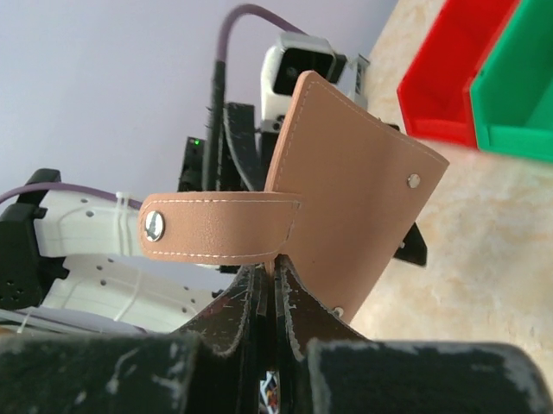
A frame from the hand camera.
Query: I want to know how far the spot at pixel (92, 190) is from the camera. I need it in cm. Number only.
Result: 38.9
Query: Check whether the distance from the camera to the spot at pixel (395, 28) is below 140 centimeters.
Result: Yes.
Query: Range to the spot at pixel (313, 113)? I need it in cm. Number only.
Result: 12.7
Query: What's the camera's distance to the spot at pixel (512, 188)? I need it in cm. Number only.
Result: 36.5
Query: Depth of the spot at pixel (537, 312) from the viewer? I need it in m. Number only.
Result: 0.302
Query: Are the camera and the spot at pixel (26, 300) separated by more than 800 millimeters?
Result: No.
